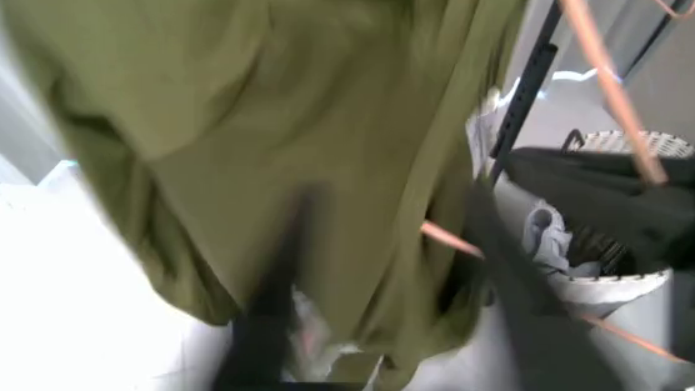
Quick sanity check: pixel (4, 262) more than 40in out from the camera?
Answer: Yes.
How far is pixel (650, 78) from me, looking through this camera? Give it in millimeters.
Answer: I'd say 1479mm.
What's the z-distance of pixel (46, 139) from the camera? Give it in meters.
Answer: Approximately 1.398m.
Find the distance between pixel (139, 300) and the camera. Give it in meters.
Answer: Estimated at 1.210m.
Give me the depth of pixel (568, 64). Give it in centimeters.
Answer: The depth is 173.9cm.
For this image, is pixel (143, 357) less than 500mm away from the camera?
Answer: No.
